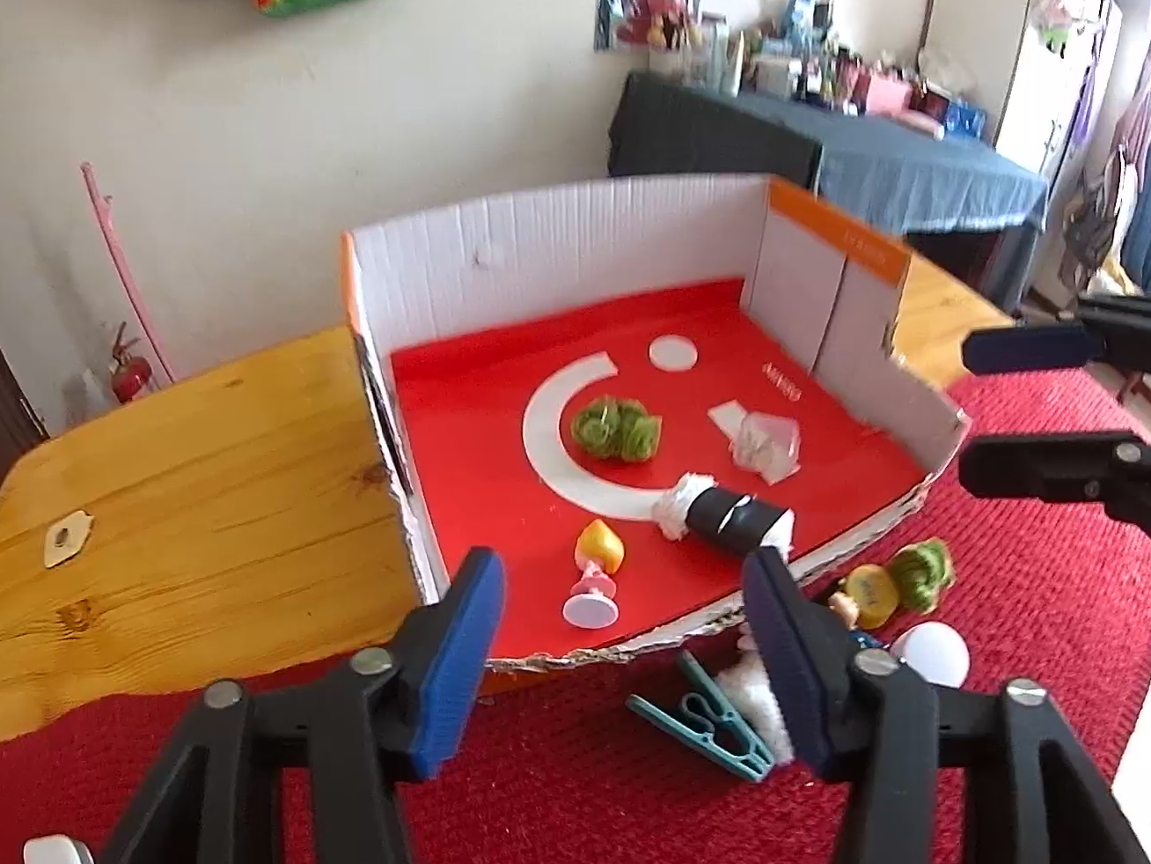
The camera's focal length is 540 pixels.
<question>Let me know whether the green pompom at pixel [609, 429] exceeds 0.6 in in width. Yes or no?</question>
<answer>Yes</answer>
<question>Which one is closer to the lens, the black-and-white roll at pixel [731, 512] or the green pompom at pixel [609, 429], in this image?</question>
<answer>The black-and-white roll</answer>
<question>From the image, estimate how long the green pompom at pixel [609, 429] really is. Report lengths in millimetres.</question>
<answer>About 49 mm</answer>
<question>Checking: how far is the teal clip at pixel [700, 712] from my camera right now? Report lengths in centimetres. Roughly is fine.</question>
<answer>About 19 cm</answer>
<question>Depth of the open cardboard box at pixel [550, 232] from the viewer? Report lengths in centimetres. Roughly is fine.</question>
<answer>About 31 cm</answer>
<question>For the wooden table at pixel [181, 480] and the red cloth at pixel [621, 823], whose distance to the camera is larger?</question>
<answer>The wooden table</answer>
